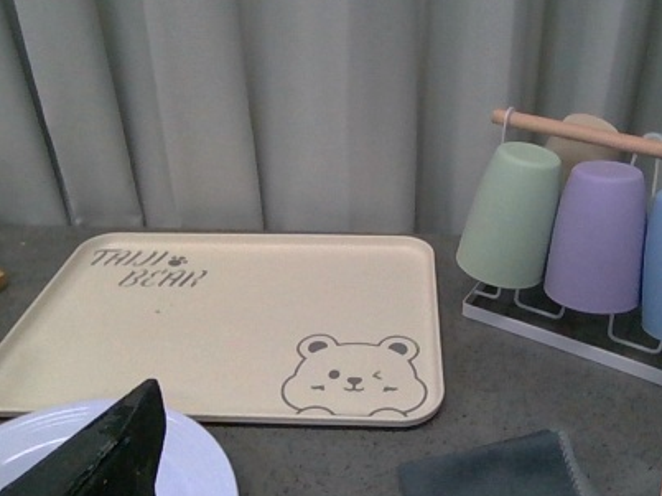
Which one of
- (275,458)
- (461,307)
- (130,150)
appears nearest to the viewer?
(275,458)

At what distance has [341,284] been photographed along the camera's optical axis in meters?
0.66

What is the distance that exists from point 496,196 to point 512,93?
0.18 meters

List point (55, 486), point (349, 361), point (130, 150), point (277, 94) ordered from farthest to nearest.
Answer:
point (130, 150), point (277, 94), point (349, 361), point (55, 486)

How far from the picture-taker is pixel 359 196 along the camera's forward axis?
73.0cm

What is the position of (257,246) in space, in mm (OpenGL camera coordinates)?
(-80, 2, -732)

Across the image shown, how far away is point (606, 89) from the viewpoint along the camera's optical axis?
0.65 m

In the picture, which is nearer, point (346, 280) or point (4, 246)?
point (346, 280)

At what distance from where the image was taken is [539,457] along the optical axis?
438 mm

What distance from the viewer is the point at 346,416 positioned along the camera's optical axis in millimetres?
504

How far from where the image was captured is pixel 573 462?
1.413 ft

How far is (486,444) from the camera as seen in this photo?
1.559ft

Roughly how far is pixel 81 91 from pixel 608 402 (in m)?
0.58

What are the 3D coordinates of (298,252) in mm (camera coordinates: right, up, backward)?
(-34, -5, -715)

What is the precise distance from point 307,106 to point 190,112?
0.401 feet

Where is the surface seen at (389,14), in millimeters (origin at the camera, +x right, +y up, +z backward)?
(57, 225, -629)

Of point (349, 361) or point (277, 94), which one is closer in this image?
point (349, 361)

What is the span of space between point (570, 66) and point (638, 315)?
27.0 cm

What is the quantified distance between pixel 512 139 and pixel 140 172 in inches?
16.59

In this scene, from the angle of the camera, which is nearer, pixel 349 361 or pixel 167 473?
pixel 167 473

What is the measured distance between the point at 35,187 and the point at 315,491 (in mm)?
520

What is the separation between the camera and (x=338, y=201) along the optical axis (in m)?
0.74

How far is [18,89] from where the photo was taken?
2.340 feet
